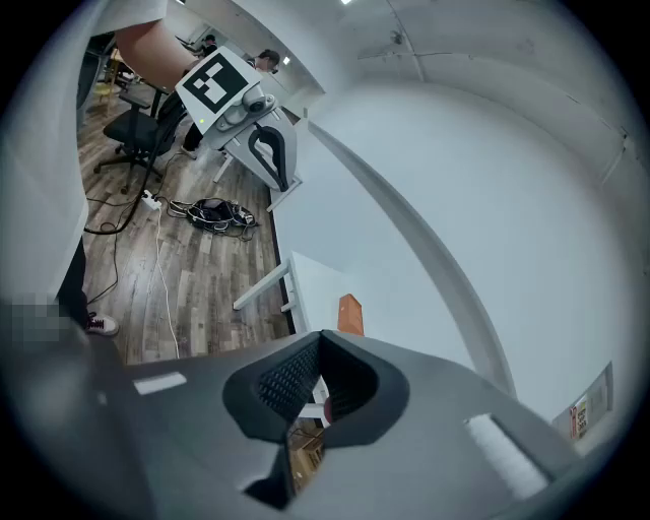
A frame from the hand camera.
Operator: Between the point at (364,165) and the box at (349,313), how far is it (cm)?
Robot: Somewhere around 139.7 cm.
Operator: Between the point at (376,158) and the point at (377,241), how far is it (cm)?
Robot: Somewhere around 76.0 cm.
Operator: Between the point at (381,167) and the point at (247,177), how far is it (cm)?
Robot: Somewhere around 225.1 cm.
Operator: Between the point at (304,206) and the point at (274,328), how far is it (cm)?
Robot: Somewhere around 139.8 cm.
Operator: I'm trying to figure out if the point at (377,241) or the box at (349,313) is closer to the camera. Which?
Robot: The box at (349,313) is in front.
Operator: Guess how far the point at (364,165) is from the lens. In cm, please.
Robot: Approximately 138.4 cm.
